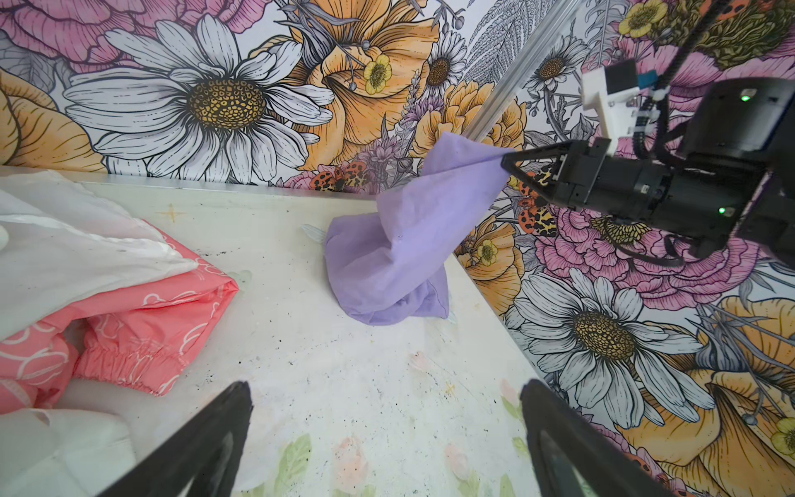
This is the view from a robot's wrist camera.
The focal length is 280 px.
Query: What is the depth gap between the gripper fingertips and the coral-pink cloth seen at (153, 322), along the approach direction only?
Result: Roughly 6.0 in.
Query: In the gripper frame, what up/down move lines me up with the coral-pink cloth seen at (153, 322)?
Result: 4.1 in down.
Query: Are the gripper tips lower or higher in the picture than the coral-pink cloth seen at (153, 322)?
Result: Lower.
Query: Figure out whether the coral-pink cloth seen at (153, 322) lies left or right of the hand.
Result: Left.
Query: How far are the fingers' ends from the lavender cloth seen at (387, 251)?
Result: Roughly 11.6 in.
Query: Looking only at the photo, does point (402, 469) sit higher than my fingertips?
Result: No.
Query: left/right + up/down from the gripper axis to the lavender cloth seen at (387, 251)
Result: 0.2 in right / 3.9 in down.
